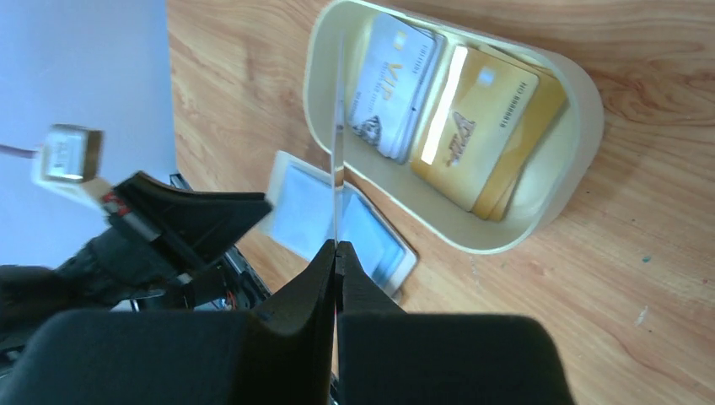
### Where in the image do you see a whitish VIP card, and how far from the camera (in centimetres)? Answer in JSON.
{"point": [396, 84], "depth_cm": 24.6}

### What's the camera depth reading for the surface at (161, 189)? I need it in centimetres. Answer in JSON.
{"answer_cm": 31.6}

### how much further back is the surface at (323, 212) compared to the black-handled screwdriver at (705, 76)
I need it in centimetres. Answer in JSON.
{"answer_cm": null}

